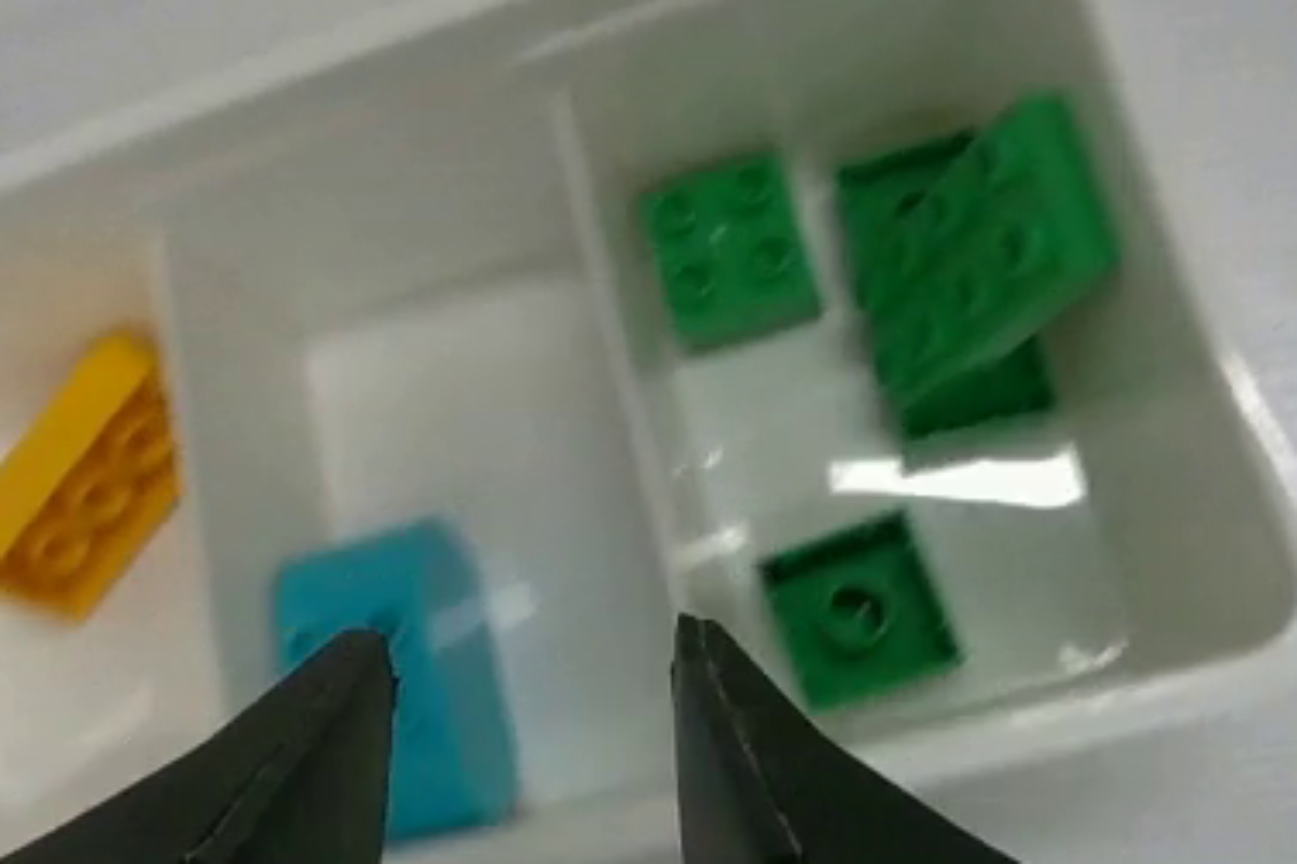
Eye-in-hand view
(1) Suppose this photo were printed on window glass so it reads correctly from indoors. Seen from indoors, is the orange-yellow brick seen at (84, 487) to the left or right of the green brick seen at (858, 607)?
Solution: left
(2) Working right-to-left across the frame, which of the orange-yellow brick seen at (84, 487) and the green brick seen at (858, 607) gets handled last, the green brick seen at (858, 607) or the orange-yellow brick seen at (84, 487)?
Solution: the orange-yellow brick
